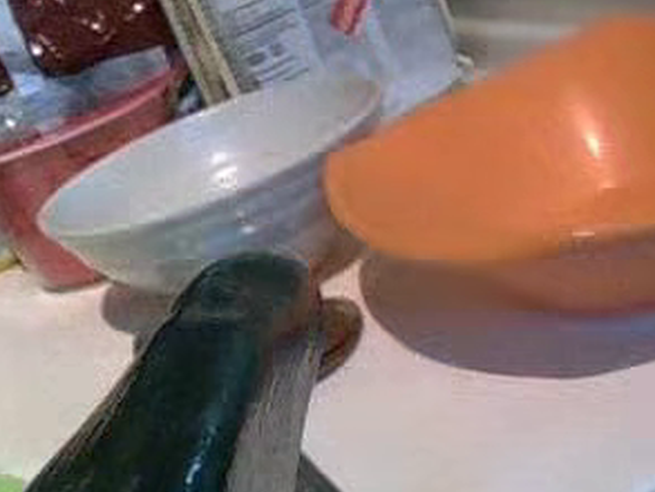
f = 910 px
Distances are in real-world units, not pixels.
> Can you measure the spot at column 233, row 121 to the spot at column 32, row 144? Reply in plain English.
I get 4.0 inches.
> What's the length of the vector from the spot at column 615, row 434 to the spot at column 130, row 209? Reply in plain English.
Around 10.6 inches, point to point.
> How far away does the spot at column 117, row 423 sit from the point where this was shot? Reply in plain English.
Maybe 2.8 inches.
> What is the distance between the camera and the spot at column 401, row 191? Reply in plain English.
Roughly 13.2 inches.
> Need to know the nearer one: the spot at column 130, row 209 or the spot at column 582, row 475. Reply in plain English.
That's the spot at column 582, row 475.
> is the spot at column 32, row 144 further away than 30 inches from cam
No.
> the depth at the spot at column 233, row 121? Reply in plain English.
Depth: 18.4 inches.
